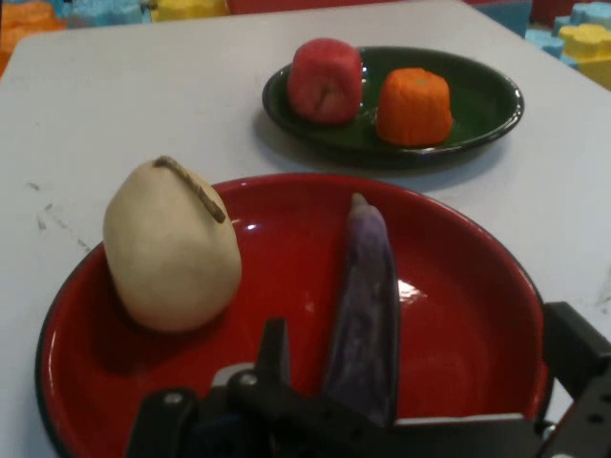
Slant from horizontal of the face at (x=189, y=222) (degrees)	48°
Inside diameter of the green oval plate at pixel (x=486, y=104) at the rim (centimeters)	20.1 centimeters
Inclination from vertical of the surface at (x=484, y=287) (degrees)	32°
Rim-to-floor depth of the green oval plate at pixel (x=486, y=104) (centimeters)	3.0 centimeters
